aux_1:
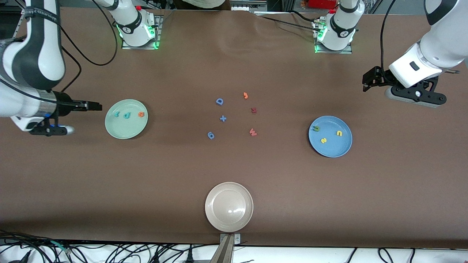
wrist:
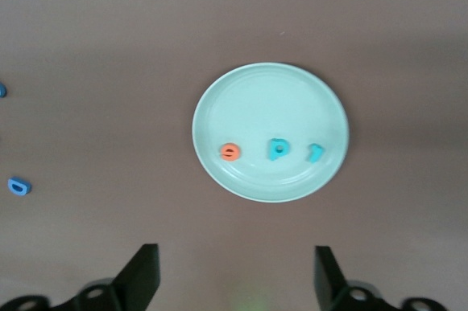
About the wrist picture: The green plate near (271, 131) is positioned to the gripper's right.
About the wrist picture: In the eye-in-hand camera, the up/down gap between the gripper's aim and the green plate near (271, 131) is 46 mm up.
